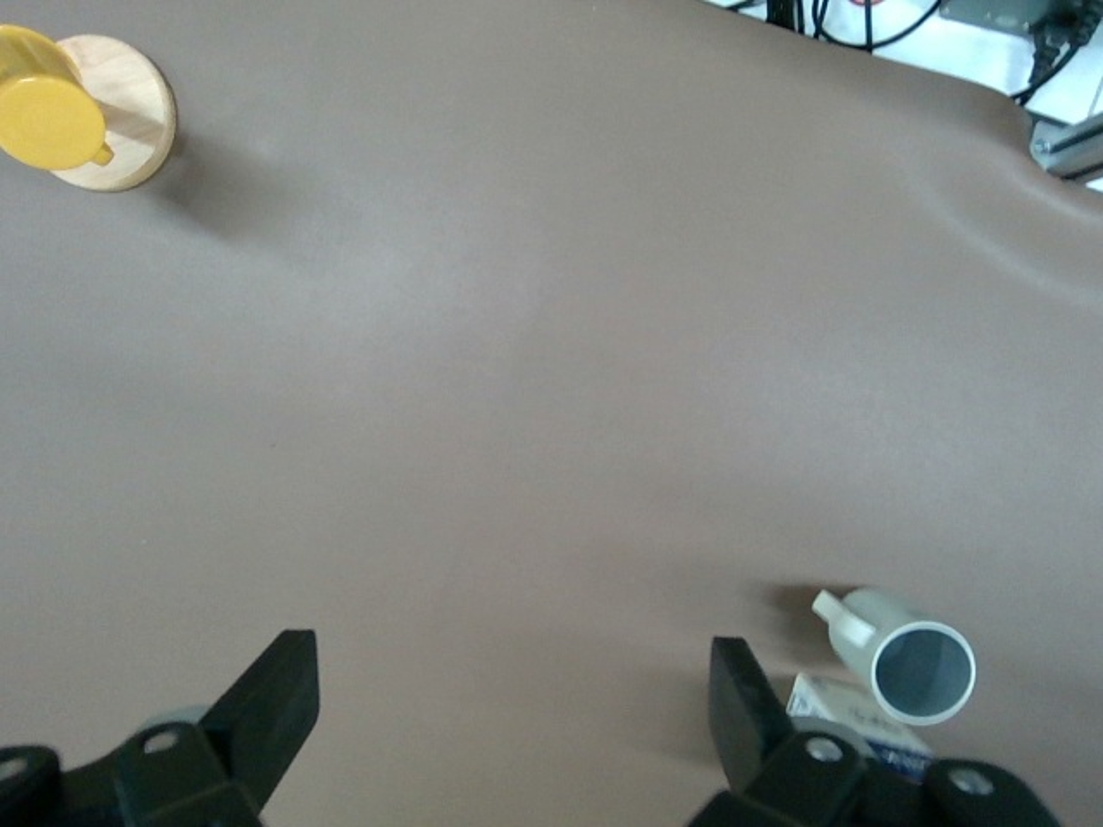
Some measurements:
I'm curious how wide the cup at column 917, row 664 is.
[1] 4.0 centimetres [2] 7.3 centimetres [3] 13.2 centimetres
2
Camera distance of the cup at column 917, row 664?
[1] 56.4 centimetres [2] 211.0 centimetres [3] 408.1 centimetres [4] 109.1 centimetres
1
